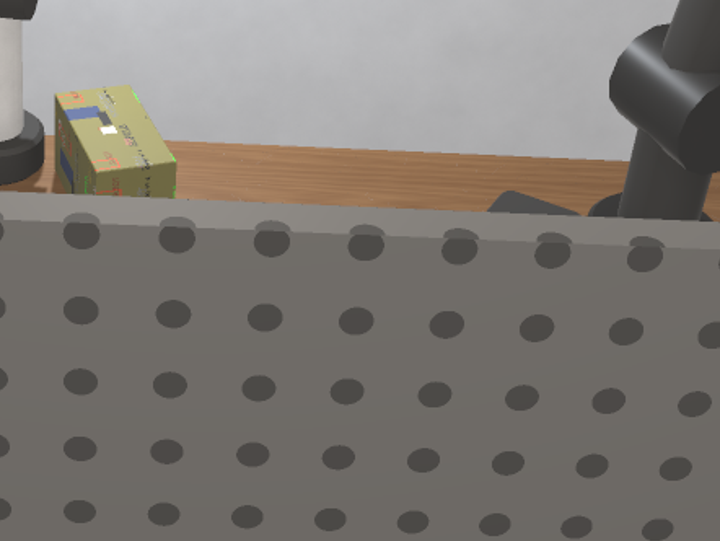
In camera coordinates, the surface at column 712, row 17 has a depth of 1.2 m.
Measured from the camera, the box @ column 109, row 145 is 1.3 m away.
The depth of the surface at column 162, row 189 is 1.3 m.
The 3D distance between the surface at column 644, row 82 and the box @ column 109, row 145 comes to 0.4 m.
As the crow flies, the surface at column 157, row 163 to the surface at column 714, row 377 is 0.7 m.
